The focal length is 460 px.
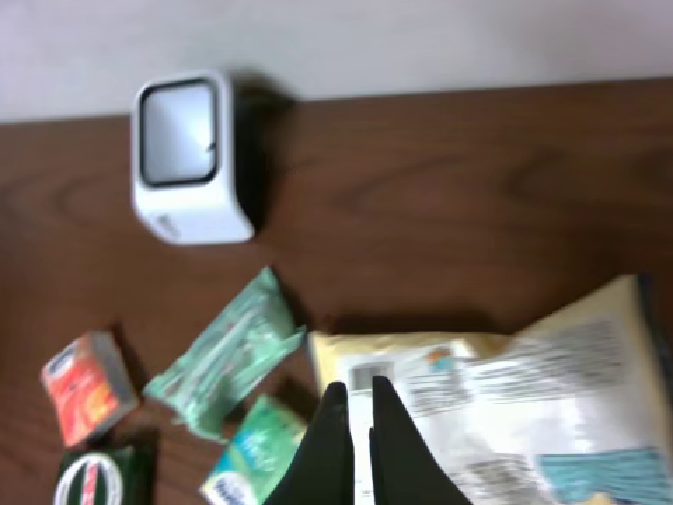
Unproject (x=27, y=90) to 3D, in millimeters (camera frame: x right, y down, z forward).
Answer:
(-322, -169, 476)

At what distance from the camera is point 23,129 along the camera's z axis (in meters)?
0.522

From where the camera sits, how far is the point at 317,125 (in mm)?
410

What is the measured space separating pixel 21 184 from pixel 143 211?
23.4 centimetres

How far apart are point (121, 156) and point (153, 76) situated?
9.1cm

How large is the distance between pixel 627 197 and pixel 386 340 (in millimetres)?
203

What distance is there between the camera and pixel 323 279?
0.356 metres

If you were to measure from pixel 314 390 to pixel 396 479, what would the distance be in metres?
0.277

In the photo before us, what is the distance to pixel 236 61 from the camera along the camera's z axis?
388 mm

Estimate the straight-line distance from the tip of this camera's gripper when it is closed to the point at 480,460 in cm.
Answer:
17.1

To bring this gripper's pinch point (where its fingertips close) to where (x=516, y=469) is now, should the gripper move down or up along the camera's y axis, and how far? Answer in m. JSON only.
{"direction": "down", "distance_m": 0.077}

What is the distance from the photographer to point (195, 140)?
1.131 feet

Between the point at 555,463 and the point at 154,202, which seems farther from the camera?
the point at 154,202

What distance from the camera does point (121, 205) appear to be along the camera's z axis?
1.439 feet

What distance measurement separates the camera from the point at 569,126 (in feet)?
1.132

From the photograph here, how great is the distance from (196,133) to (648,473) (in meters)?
0.350

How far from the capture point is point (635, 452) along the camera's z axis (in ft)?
0.726

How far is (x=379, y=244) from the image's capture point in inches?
13.90

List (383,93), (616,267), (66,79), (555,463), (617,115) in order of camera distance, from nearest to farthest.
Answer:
(555,463) < (616,267) < (617,115) < (383,93) < (66,79)

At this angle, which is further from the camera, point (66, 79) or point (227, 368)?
point (66, 79)

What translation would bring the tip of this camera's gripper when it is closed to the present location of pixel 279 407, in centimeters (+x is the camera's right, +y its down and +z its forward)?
(-3.9, 6.8, 20.7)

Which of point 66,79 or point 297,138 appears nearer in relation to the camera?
point 297,138

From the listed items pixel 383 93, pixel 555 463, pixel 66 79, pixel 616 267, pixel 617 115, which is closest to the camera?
pixel 555 463

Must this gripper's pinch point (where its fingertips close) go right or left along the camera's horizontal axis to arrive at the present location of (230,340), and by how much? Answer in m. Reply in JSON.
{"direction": "left", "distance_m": 0.075}

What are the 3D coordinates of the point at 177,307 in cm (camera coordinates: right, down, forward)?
(-13.2, 4.6, 38.1)

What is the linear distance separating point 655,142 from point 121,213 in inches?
17.83

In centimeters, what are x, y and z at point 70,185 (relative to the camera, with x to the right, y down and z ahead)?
(-27.1, -6.8, 46.8)
